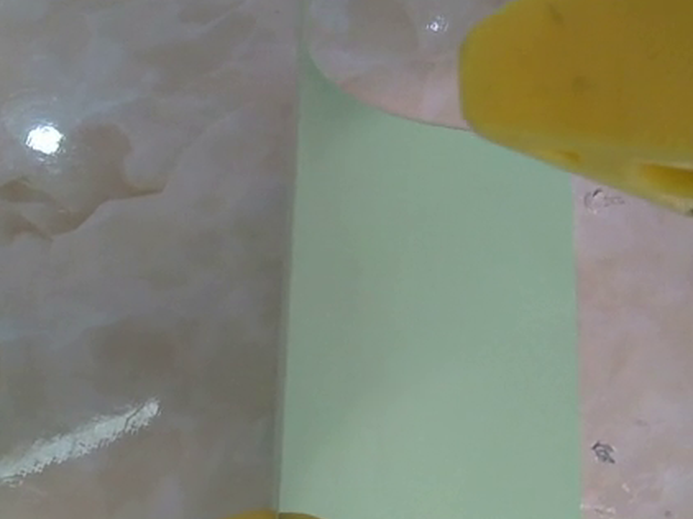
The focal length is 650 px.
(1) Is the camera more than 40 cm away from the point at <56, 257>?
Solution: No.
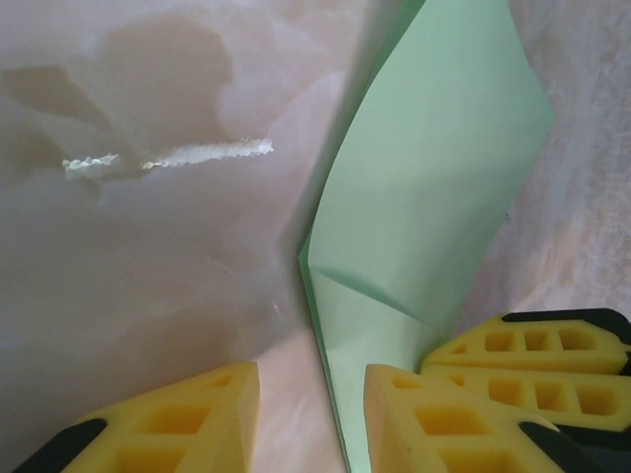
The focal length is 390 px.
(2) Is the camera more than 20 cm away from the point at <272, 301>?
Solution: No.
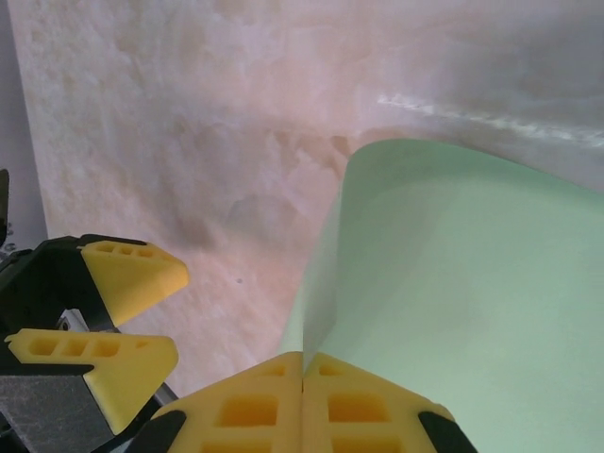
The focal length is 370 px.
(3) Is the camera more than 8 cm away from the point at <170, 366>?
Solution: Yes.
